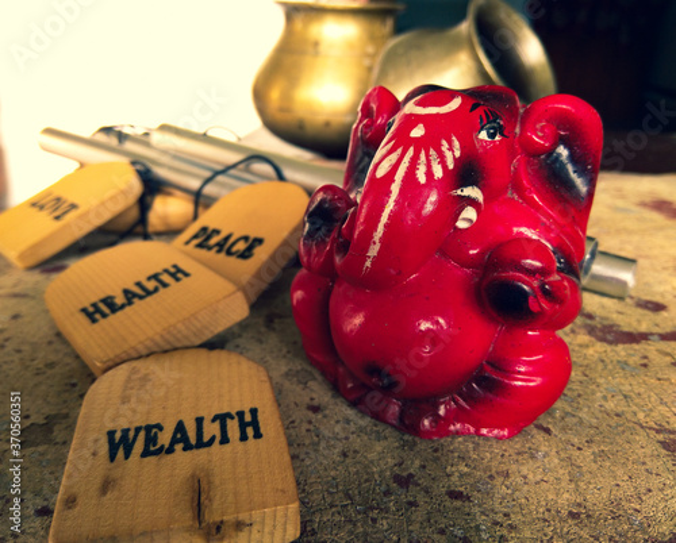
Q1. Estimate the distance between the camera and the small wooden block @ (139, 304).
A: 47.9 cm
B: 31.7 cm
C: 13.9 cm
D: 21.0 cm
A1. D: 21.0 cm

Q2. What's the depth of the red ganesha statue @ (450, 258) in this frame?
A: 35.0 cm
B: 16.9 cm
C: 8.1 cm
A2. B: 16.9 cm

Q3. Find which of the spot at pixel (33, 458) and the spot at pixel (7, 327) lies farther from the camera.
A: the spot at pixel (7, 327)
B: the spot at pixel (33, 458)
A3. A: the spot at pixel (7, 327)

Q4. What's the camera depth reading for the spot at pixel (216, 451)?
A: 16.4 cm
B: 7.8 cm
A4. A: 16.4 cm

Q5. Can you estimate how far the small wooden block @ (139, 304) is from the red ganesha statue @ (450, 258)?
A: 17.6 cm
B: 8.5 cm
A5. B: 8.5 cm

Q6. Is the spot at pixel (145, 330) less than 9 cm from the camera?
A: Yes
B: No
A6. B: No

